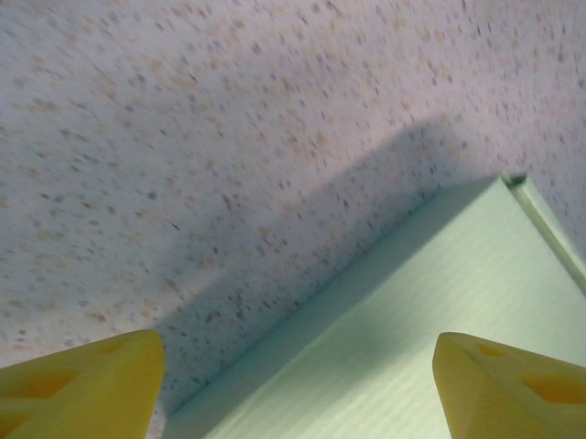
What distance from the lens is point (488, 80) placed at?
0.552ft

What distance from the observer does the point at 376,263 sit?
0.131m

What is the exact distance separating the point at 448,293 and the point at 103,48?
151 mm

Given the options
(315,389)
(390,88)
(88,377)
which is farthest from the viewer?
(390,88)

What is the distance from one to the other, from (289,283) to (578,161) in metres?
0.160

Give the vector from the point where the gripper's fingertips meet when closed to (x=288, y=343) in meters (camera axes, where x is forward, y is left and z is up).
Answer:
(0.026, 0.003, -0.008)

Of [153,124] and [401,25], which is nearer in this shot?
[153,124]

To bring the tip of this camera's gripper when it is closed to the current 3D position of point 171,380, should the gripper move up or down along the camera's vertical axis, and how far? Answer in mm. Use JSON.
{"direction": "down", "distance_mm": 27}

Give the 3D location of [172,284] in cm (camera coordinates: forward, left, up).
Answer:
(13.5, 4.6, -2.5)

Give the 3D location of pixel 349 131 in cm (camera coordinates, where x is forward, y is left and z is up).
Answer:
(15.2, -2.4, 3.7)

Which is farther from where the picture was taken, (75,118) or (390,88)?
(390,88)

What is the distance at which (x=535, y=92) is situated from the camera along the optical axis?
17.4 centimetres

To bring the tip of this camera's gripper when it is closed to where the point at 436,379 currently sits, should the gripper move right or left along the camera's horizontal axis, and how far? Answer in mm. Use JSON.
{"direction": "right", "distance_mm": 36}

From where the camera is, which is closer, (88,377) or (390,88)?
(88,377)

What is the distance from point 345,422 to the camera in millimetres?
107

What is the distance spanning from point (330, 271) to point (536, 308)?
0.242ft

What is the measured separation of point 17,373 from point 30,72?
0.109 m

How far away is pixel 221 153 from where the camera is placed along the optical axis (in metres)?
0.140

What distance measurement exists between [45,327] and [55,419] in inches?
3.42

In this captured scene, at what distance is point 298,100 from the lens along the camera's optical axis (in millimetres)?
148

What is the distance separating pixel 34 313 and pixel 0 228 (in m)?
0.032

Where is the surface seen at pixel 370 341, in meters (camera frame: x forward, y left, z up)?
(0.109, -0.024, -0.038)

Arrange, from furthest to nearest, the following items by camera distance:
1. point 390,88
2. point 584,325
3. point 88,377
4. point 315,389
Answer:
point 390,88 → point 584,325 → point 315,389 → point 88,377

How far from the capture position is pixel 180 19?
0.138 meters

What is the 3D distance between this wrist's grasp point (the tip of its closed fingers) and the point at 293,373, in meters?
0.017

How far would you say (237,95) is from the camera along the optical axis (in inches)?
5.60

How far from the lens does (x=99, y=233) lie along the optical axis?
0.426ft
